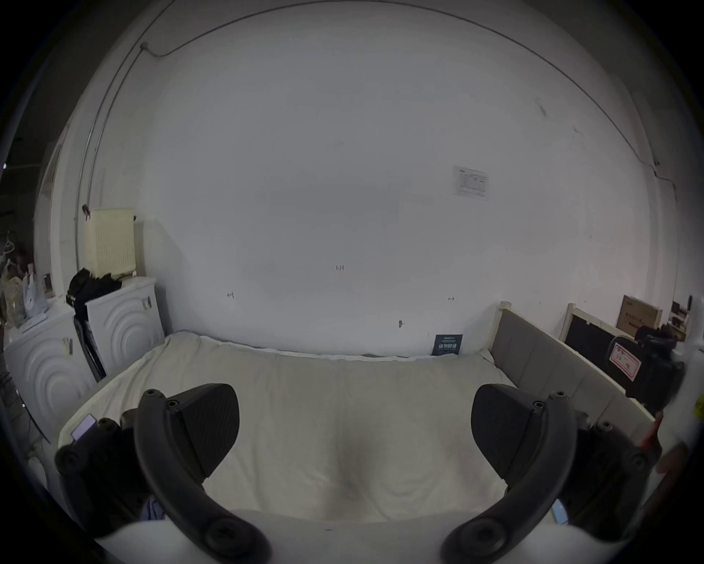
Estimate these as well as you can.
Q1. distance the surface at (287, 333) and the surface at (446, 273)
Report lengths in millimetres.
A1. 920 mm.

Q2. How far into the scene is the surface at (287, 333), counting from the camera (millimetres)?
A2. 1117 mm.

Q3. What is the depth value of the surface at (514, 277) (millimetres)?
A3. 1012 mm.

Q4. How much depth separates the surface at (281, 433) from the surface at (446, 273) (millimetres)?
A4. 486 mm.

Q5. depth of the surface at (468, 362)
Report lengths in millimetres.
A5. 977 mm.

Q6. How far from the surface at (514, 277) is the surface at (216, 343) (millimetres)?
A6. 1779 mm.

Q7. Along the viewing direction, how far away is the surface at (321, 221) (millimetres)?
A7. 983 mm.

